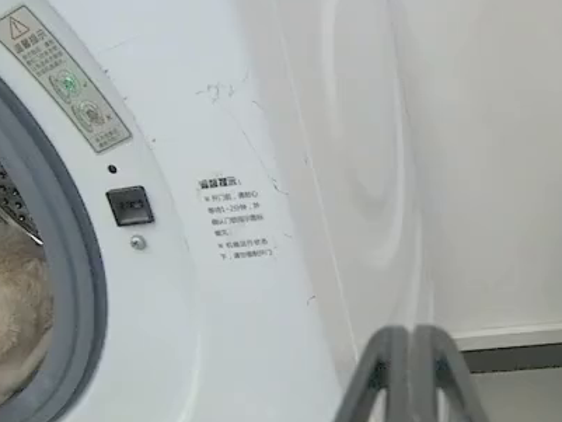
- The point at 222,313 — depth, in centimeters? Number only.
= 40.0
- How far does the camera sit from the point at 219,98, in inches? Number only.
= 14.0
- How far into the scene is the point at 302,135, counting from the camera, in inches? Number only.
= 15.9
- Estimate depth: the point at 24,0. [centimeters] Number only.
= 38.5
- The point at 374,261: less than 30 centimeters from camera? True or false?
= false
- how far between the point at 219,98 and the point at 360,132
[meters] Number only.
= 0.229
